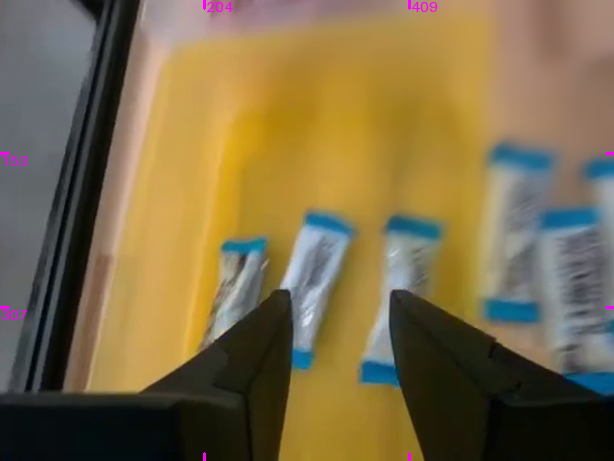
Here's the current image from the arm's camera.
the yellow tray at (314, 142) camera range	28 cm
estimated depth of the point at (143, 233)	25 cm
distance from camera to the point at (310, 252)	24 cm
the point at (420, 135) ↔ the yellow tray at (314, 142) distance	7 cm
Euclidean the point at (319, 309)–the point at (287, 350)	15 cm
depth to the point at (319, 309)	23 cm
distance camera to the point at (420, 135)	26 cm
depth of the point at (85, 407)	3 cm
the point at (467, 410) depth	7 cm
